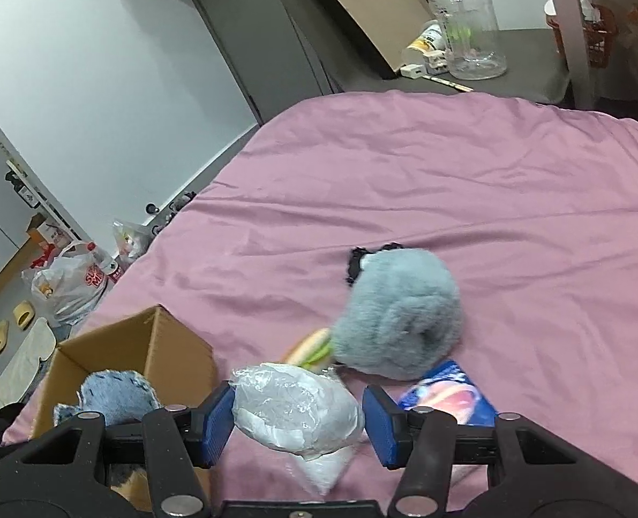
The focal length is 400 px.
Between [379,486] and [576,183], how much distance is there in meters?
0.34

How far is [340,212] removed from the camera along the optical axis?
451 mm

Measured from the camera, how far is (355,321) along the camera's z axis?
25.8cm

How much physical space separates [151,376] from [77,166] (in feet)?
4.16

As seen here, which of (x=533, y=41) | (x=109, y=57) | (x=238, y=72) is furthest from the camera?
(x=238, y=72)

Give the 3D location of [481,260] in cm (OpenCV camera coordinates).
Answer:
(14.2, 0.0, 33.0)

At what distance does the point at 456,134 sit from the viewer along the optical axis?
477 millimetres

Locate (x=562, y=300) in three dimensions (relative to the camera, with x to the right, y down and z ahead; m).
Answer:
(0.192, 0.029, 0.273)

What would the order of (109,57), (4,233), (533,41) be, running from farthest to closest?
(4,233)
(109,57)
(533,41)

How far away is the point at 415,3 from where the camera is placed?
2.791 ft

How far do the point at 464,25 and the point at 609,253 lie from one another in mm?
508

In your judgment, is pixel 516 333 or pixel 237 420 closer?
pixel 237 420

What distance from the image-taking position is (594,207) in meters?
0.32

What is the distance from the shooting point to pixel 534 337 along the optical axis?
0.26 meters

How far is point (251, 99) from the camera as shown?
1690 millimetres

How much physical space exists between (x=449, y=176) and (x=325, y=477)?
34.1 cm

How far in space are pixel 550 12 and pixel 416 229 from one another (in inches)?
20.55

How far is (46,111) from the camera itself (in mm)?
1070

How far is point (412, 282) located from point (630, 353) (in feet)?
0.59

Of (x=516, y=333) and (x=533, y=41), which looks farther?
(x=533, y=41)

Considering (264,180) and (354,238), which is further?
(264,180)

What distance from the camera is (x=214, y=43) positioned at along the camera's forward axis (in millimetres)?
1482

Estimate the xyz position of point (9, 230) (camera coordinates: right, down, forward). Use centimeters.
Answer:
(-189.9, -22.6, 192.3)
